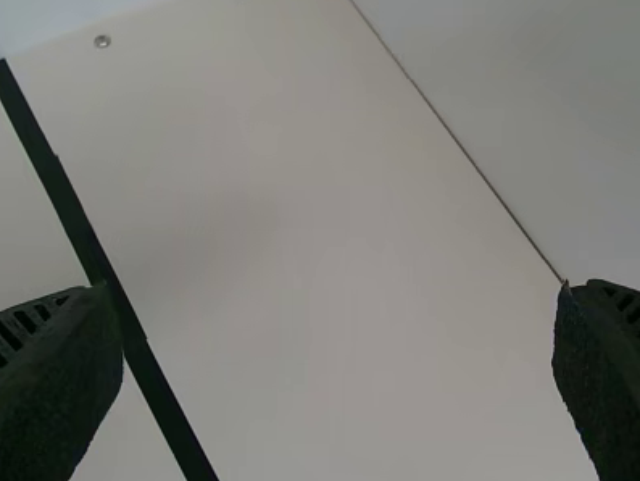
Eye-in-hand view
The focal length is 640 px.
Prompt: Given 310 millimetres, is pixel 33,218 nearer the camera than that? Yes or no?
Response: No.

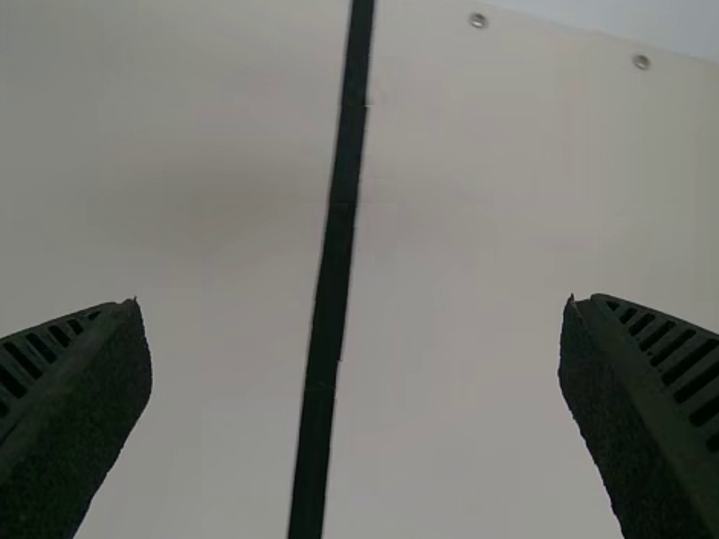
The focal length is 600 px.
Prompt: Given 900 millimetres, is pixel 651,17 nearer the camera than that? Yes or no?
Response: Yes.

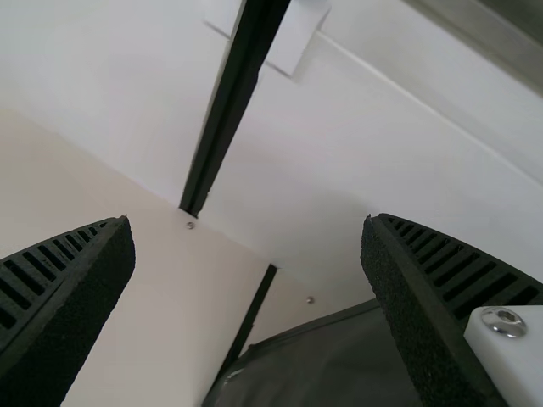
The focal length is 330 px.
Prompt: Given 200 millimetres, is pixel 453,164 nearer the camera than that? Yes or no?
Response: No.

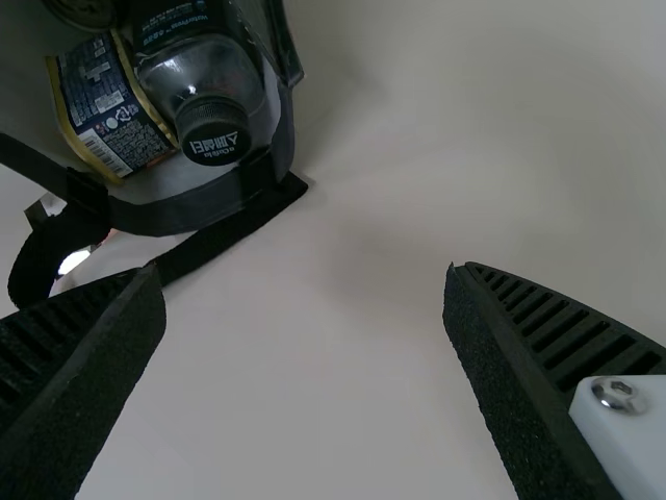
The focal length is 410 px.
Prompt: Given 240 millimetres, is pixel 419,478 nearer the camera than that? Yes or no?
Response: Yes.

